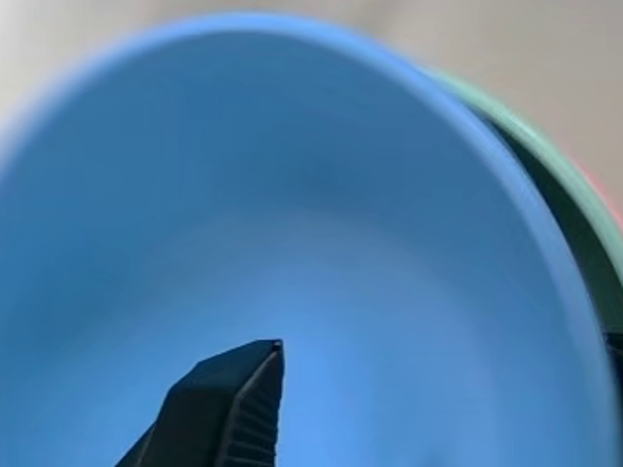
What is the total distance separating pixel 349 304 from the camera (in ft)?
0.439

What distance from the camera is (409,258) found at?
0.123 metres

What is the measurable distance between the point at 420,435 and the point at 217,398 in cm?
6.3

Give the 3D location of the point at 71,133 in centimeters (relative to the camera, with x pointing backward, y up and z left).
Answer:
(-12.9, 1.7, 4.1)

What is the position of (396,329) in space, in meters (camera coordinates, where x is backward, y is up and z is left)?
(-0.129, -0.018, -0.016)

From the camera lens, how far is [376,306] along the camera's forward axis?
0.429 ft

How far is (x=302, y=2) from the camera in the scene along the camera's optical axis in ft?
0.752

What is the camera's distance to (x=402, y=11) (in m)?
0.210

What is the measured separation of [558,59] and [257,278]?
10.0 cm

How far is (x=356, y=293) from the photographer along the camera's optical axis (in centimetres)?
13.3

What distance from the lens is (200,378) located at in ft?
0.264

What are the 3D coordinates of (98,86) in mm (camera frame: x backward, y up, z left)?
(-123, 24, 35)

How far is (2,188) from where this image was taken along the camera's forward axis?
136 mm

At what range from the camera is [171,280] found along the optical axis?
146 millimetres

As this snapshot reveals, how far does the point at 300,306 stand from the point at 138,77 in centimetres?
5.0
